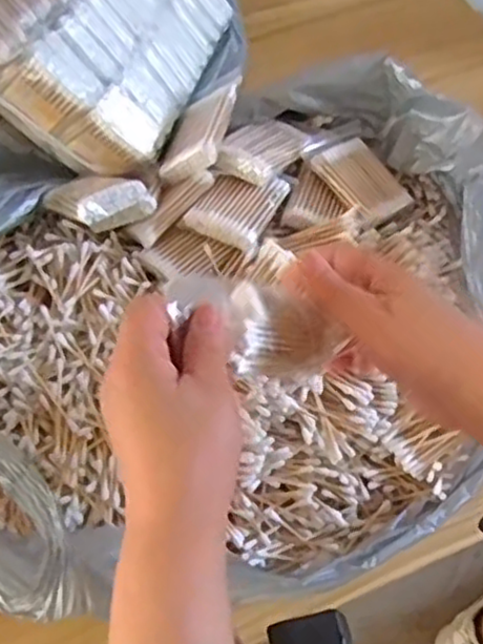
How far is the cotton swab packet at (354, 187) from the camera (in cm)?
58.3
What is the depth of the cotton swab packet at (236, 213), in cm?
56.1
